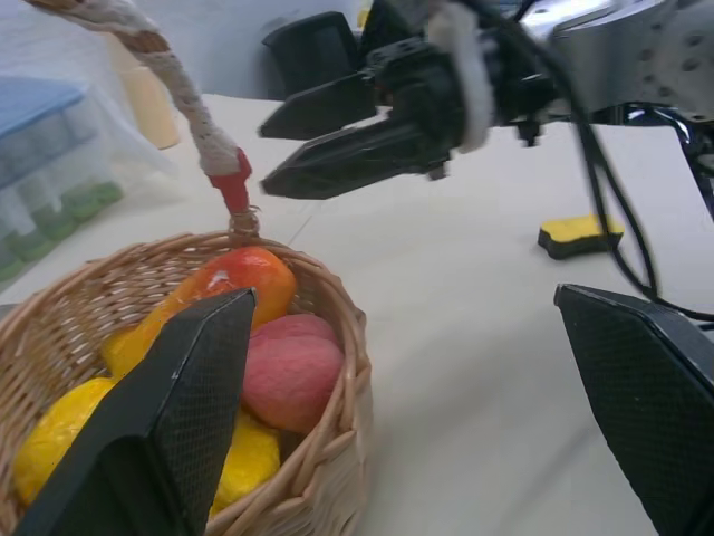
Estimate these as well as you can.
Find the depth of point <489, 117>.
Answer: ~0.194 m.
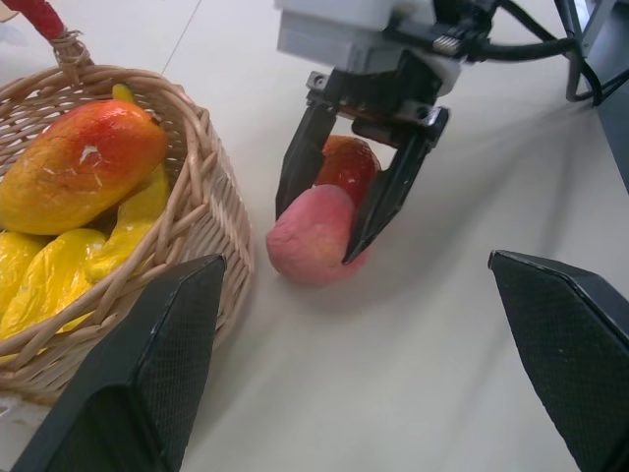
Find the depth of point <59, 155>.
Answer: ~0.205 m.
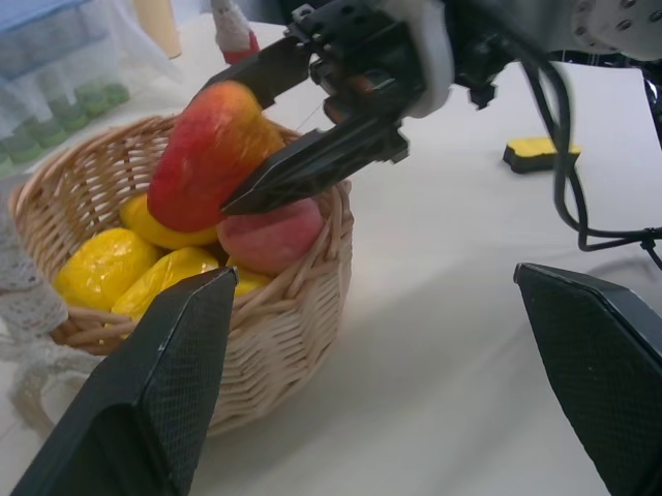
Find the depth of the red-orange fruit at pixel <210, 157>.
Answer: ~0.166 m.
